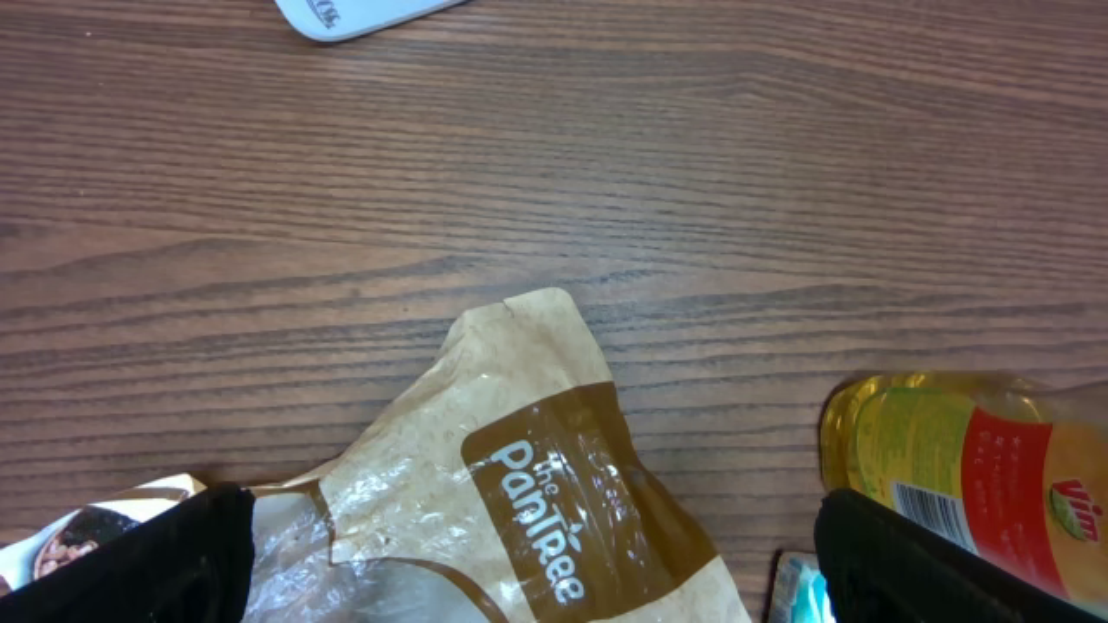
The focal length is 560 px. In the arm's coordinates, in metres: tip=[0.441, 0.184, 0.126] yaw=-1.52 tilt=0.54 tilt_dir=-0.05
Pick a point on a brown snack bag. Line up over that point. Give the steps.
Brown snack bag: pixel (490, 507)
Spot straight below the gripper: (533, 446)
Error right in the picture ≈ -0.014 m
Error up in the picture ≈ -0.019 m
Picture right, in the arm's axes = (cos(yaw), sin(yaw)) = (cos(-1.52), sin(-1.52)) = (0.051, -0.999)
Picture up, in the arm's axes = (-sin(yaw), cos(yaw)) = (0.999, 0.051)
Move = error right × picture right + error up × picture up = -0.014 × (0.051, -0.999) + (-0.019) × (0.999, 0.051) = (-0.020, 0.013) m
Goal = tip + move = (0.441, 0.184) + (-0.020, 0.013) = (0.421, 0.197) m
Distance to move = √((-0.020)² + 0.013²) = 0.024 m
Lined up to begin with (within 0.02 m)? 0.024 ≥ 0.02, so no
